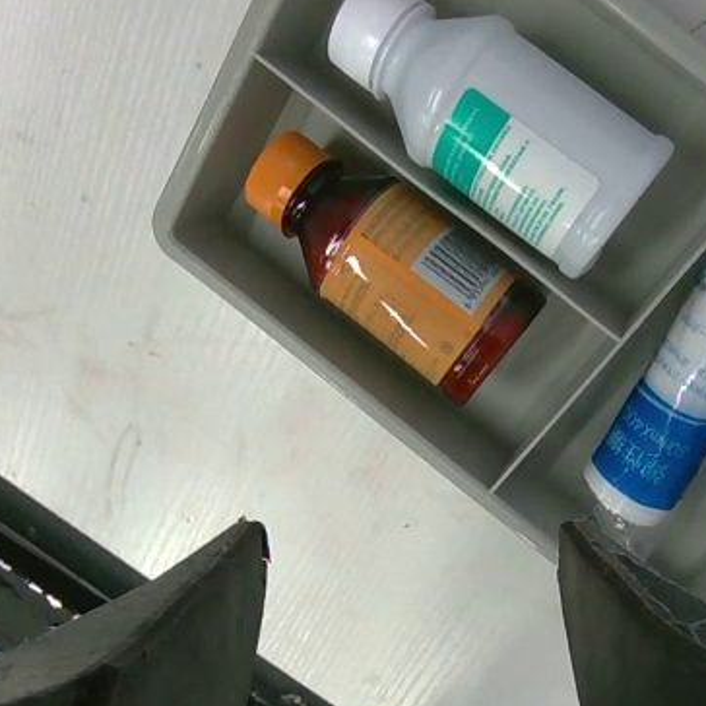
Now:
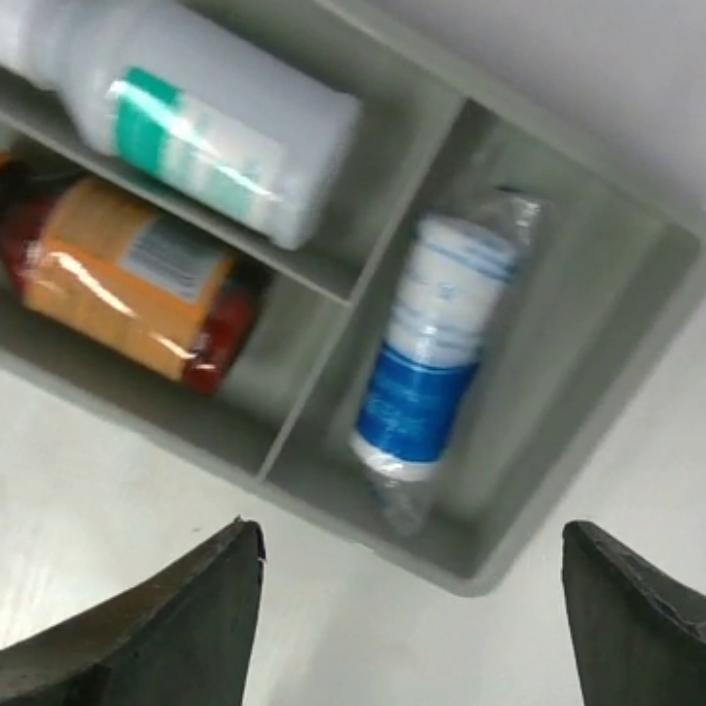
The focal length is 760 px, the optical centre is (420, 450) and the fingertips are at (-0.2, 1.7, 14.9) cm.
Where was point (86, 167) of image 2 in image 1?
[392, 174]
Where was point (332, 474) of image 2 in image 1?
[556, 500]
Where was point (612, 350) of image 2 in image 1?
out of view
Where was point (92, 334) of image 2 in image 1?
[370, 328]
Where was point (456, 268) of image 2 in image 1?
out of view
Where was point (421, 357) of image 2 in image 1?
[679, 404]
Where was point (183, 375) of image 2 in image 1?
[443, 381]
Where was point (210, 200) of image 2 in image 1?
[510, 221]
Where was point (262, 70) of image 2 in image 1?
[589, 106]
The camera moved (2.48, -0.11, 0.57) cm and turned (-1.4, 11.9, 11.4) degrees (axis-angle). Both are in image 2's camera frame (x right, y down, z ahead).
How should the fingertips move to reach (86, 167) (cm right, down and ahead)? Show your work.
Same point in image 1: (392, 174)
Lens distortion: small
Without the rotation = (392, 174) rotated by (1.4, -11.9, -11.4) degrees = (171, 170)
Parallax in x = 171 - 86 = 85 px
Pixels from centre = 171 - 420 = -249 px
Depth = (focal length * move right - pixels from centre * move ahead) / parallax = (760 * 2.48 - (-249) * 0.57) / 85 = (1884.8 - (-141.93)) / 85 = 2026.73 / 85 = 23.8 cm
Right of the camera: about -10.6 cm
Down from the camera: about -9.0 cm
From the fingertips = (right, down, depth) - fingertips = (-10.6, -9.0, 23.8) - (-0.2, 1.7, 14.9) = (-10.4, -10.7, 8.9) cm
Would closing now pinch that exact spot? no
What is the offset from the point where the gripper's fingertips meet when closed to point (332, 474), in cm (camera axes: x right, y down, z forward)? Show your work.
Same point in image 1: (556, 500)
Lens distortion: small
Without the rotation = (556, 500) rotated by (1.4, -11.9, -11.4) degrees = (403, 469)
Parallax in x = 403 - 332 = 71 px
Pixels from centre = 403 - 420 = -17 px
Depth = (focal length * move right - pixels from centre * move ahead) / parallax = (760 * 2.48 - (-17) * 0.57) / 71 = (1884.8 - (-9.69)) / 71 = 1894.49 / 71 = 26.7 cm
Right of the camera = (x - centre x) * depth / focal length = (332 - 420) * 26.7 / 760 = -3.1 cm
Down from the camera = (y - centre y) * depth / focal length = (474 - 450) * 26.7 / 760 = 0.8 cm
From the fingertips = (right, down, depth) - fingertips = (-3.1, 0.8, 26.7) - (-0.2, 1.7, 14.9) = (-2.9, -0.9, 11.8) cm
Would closing now pinch that exact spot? no
